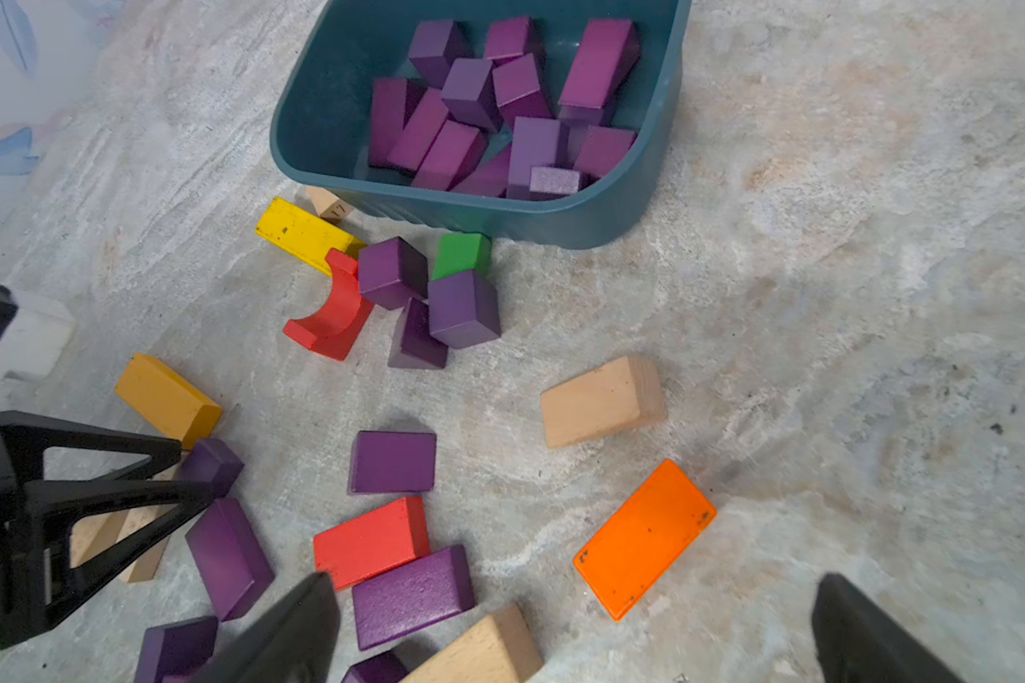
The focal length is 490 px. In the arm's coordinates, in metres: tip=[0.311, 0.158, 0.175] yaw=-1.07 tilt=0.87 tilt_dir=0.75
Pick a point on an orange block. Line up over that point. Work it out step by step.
Orange block: pixel (667, 511)
Spot straight below the gripper: (672, 558)
Gap right in the picture: about -0.001 m
Gap up in the picture: about 0.019 m
Picture right, in the arm's axes = (cos(yaw), sin(yaw)) = (cos(-1.07), sin(-1.07)) = (0.480, -0.877)
Picture up, in the arm's axes = (-sin(yaw), cos(yaw)) = (0.877, 0.480)
Move = gap right * picture right + gap up * picture up = -0.001 * (0.480, -0.877) + 0.019 * (0.877, 0.480) = (0.016, 0.010) m
Goal = tip + move = (0.311, 0.158) + (0.016, 0.010) = (0.327, 0.168) m
Distance to move = sqrt(0.016^2 + 0.010^2) = 0.019 m
Lined up already (within 0.02 m)? 0.019 < 0.02, so yes
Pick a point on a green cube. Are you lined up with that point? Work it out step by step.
Green cube: pixel (466, 249)
Spot straight below the gripper: (672, 558)
Gap right in the picture: about -0.120 m
Gap up in the picture: about 0.162 m
Picture right, in the arm's axes = (cos(yaw), sin(yaw)) = (cos(-1.07), sin(-1.07)) = (0.480, -0.877)
Picture up, in the arm's axes = (-sin(yaw), cos(yaw)) = (0.877, 0.480)
Move = gap right * picture right + gap up * picture up = -0.120 * (0.480, -0.877) + 0.162 * (0.877, 0.480) = (0.084, 0.183) m
Goal = tip + move = (0.311, 0.158) + (0.084, 0.183) = (0.395, 0.341) m
Distance to move = sqrt(0.084^2 + 0.183^2) = 0.201 m
Lined up (within 0.02 m)? 0.201 >= 0.02, so no
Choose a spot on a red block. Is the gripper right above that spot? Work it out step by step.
Red block: pixel (331, 328)
Spot straight below the gripper: (672, 558)
Gap right in the picture: about -0.216 m
Gap up in the picture: about 0.123 m
Picture right, in the arm's axes = (cos(yaw), sin(yaw)) = (cos(-1.07), sin(-1.07)) = (0.480, -0.877)
Picture up, in the arm's axes = (-sin(yaw), cos(yaw)) = (0.877, 0.480)
Move = gap right * picture right + gap up * picture up = -0.216 * (0.480, -0.877) + 0.123 * (0.877, 0.480) = (0.004, 0.248) m
Goal = tip + move = (0.311, 0.158) + (0.004, 0.248) = (0.315, 0.406) m
Distance to move = sqrt(0.004^2 + 0.248^2) = 0.248 m
Lined up (within 0.02 m)? 0.248 >= 0.02, so no
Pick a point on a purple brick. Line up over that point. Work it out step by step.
Purple brick: pixel (422, 591)
Spot straight below the gripper: (672, 558)
Gap right in the picture: about -0.132 m
Gap up in the picture: about -0.019 m
Picture right, in the arm's axes = (cos(yaw), sin(yaw)) = (cos(-1.07), sin(-1.07)) = (0.480, -0.877)
Picture up, in the arm's axes = (-sin(yaw), cos(yaw)) = (0.877, 0.480)
Move = gap right * picture right + gap up * picture up = -0.132 * (0.480, -0.877) + (-0.019) * (0.877, 0.480) = (-0.080, 0.107) m
Goal = tip + move = (0.311, 0.158) + (-0.080, 0.107) = (0.231, 0.265) m
Distance to move = sqrt((-0.080)^2 + 0.107^2) = 0.134 m
Lined up already (within 0.02 m)? 0.134 >= 0.02, so no
